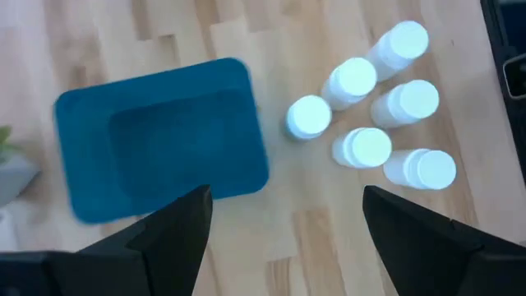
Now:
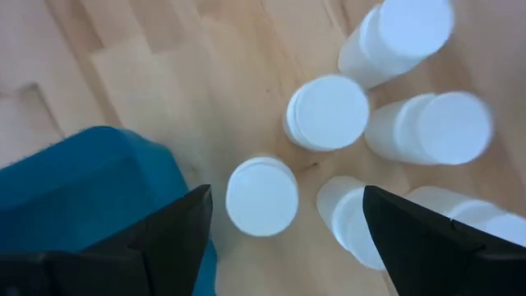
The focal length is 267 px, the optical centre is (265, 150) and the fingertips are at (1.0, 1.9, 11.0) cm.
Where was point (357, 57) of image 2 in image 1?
[375, 57]
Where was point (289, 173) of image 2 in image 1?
[327, 105]
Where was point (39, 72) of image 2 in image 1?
[176, 28]
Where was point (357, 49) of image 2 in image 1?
[376, 52]
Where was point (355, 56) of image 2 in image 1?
[374, 57]
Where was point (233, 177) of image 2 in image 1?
[293, 105]
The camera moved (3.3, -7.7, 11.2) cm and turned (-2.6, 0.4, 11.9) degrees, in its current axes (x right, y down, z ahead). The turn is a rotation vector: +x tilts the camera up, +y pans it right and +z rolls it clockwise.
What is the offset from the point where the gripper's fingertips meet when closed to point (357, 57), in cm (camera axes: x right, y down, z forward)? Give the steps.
In image 1: (375, 57)
Lens distortion: small, but the shift is too small to rely on once the turn is undone
Depth ~ 16.6 cm
Right of the camera = (x - centre x) * depth / focal length = (357 - 265) * 16.6 / 267 = 5.7 cm
Down from the camera = (y - centre y) * depth / focal length = (57 - 150) * 16.6 / 267 = -5.8 cm
Offset = (right, down, depth) - fingertips = (5.7, -5.8, 16.6) - (1.0, 1.9, 11.0) = (4.7, -7.7, 5.6) cm
Would closing now pinch that exact spot? no
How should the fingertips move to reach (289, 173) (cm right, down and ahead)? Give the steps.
In image 1: (327, 105)
Lens distortion: small
Without the rotation = (327, 105) rotated by (2.6, -0.4, -11.9) degrees = (314, 81)
Parallax in y = 81 - 173 = -92 px
Pixels from centre = 81 - 150 = -69 px
Depth = (focal length * move down - pixels from centre * move ahead) / parallax = (267 * (-7.7) - (-69) * 11.2) / (-92) = (-2055.9 - (-772.8)) / (-92) = -1283.1 / (-92) = 13.9 cm
Right of the camera = (x - centre x) * depth / focal length = (289 - 265) * 13.9 / 267 = 1.2 cm
Down from the camera = (y - centre y) * depth / focal length = (173 - 150) * 13.9 / 267 = 1.2 cm
Offset = (right, down, depth) - fingertips = (1.2, 1.2, 13.9) - (1.0, 1.9, 11.0) = (0.2, -0.7, 2.9) cm
Would closing now pinch that exact spot? no
